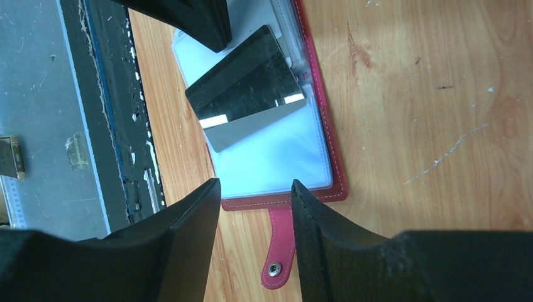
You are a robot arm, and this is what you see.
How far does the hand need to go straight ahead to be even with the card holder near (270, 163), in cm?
2.7 cm
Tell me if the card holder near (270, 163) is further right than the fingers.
yes
